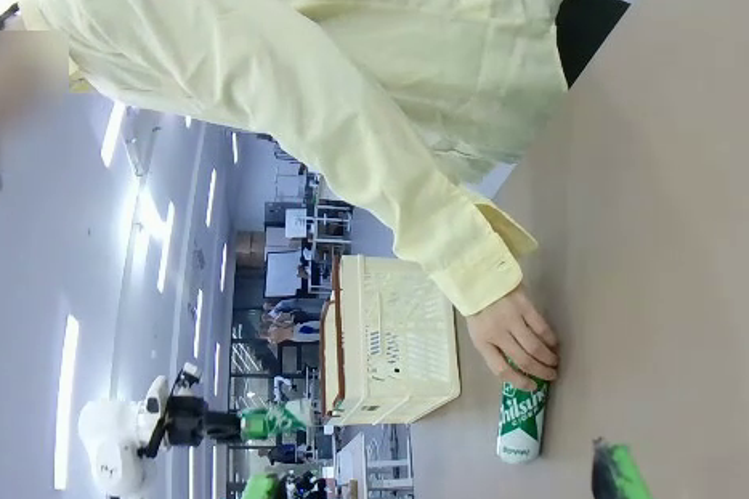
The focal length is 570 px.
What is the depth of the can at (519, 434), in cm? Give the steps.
Real size ~ 8.8 cm
Edges: (516, 462), (525, 390)
Size in the image = sqrt((525 - 516)**2 + (462 - 390)**2) = 73 px
Depth = focal length * real size / size in the image = 570 * 8.8 / 73 = 68.7 cm
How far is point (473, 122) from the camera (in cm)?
74.3
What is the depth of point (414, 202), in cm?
58.6
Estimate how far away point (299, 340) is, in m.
5.132
